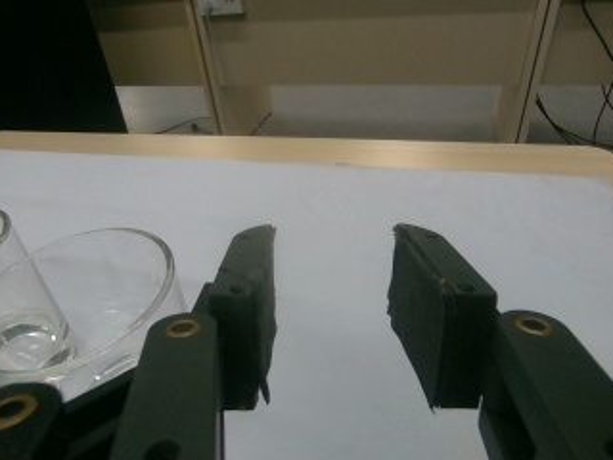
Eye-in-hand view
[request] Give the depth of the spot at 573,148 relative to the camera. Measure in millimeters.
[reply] 407 mm.
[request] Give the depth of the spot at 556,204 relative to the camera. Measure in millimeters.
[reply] 305 mm.
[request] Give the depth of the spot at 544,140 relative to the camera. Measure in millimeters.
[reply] 1750 mm.
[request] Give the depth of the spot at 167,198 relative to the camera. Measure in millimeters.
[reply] 361 mm.
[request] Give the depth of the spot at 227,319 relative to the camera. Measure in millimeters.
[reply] 74 mm.
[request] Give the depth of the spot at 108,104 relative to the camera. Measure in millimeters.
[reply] 1453 mm.
